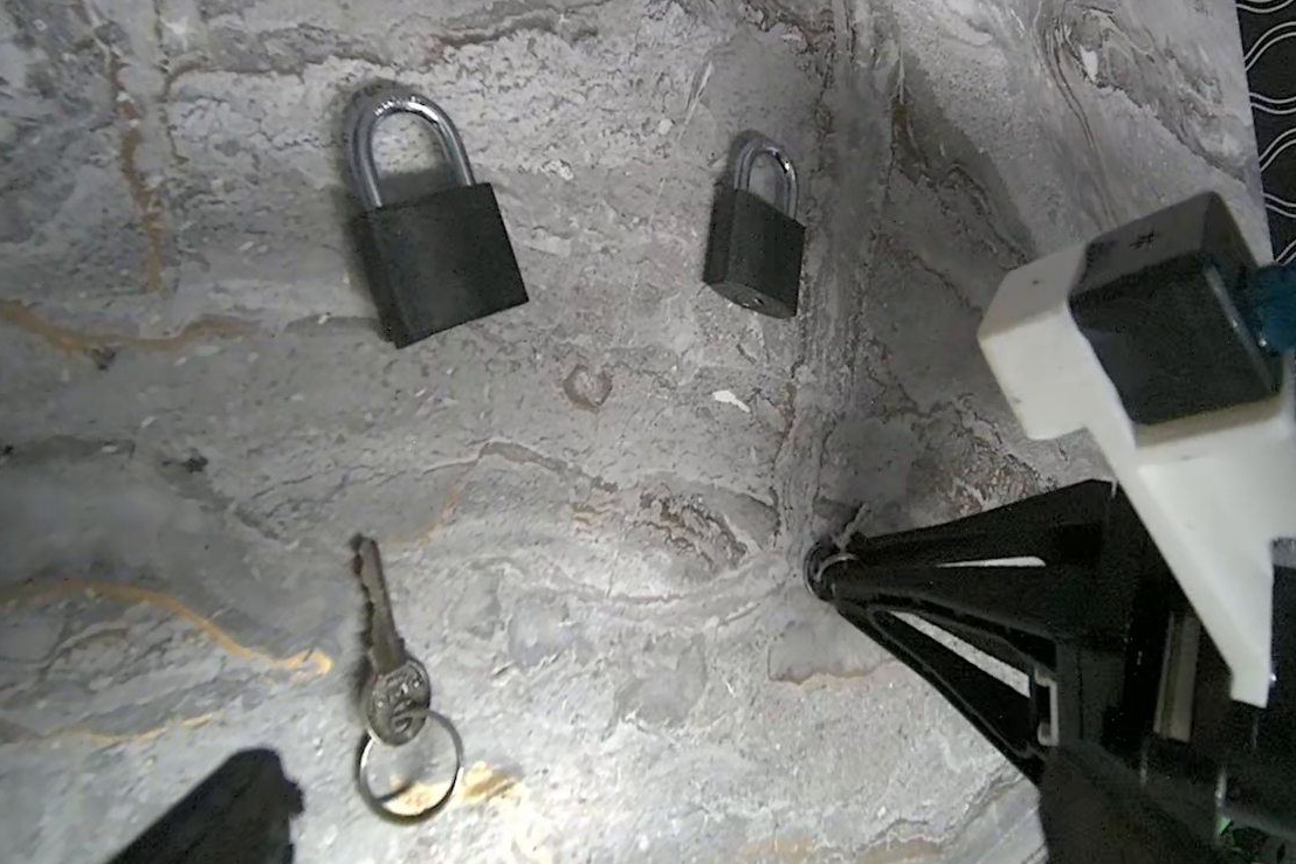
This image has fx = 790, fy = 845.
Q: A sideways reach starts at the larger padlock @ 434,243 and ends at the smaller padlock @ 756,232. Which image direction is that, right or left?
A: right
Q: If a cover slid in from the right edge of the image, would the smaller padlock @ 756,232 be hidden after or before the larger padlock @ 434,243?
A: before
